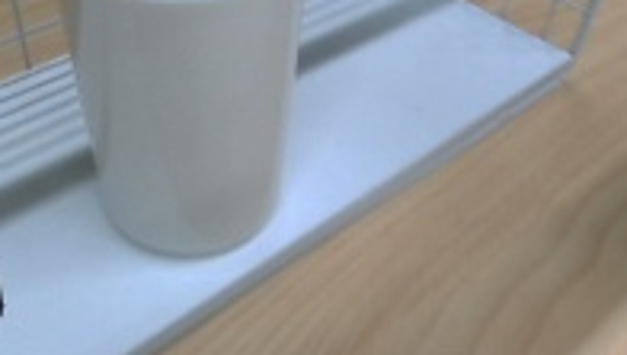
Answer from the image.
I'd like to know the distance between the surface at column 167, row 145 and the surface at column 558, row 209. Give it in millimeters. Leave out the unit.
=> 176
Does the photo show a cream cup?
=> Yes
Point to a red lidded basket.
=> Not visible
